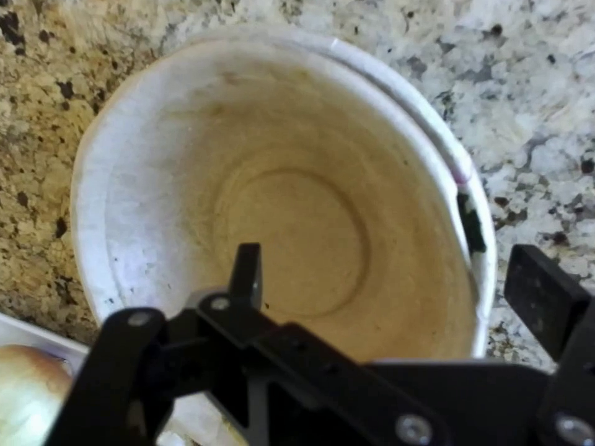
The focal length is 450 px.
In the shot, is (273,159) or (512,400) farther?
(273,159)

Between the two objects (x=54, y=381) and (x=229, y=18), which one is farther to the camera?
(x=54, y=381)

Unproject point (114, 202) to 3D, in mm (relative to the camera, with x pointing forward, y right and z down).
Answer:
(245, -98, -11)

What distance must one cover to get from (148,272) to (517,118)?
0.21 m

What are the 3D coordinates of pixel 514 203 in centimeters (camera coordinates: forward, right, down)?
(23.1, 11.1, -1.0)

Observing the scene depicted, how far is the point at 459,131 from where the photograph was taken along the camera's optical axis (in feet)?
0.76

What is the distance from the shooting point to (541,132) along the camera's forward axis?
219mm

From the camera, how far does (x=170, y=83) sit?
0.20 m

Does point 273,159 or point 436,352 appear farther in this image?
point 273,159

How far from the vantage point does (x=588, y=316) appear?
0.353ft

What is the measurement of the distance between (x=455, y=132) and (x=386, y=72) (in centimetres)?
7.4

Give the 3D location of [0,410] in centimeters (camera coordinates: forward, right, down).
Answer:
(30.0, -19.5, 12.3)

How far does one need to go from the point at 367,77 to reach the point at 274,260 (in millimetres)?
126

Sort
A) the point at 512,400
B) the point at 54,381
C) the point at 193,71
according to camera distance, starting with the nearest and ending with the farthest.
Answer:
the point at 512,400
the point at 193,71
the point at 54,381

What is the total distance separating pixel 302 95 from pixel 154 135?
3.34 inches

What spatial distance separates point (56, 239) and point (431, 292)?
0.28m

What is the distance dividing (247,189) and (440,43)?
12.5 centimetres

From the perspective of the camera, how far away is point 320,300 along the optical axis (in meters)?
0.26

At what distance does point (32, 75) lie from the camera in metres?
0.30

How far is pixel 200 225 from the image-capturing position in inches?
10.67

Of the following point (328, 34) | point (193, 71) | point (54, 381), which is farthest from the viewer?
point (54, 381)

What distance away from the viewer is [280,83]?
0.618ft

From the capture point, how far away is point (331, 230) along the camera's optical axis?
245 millimetres
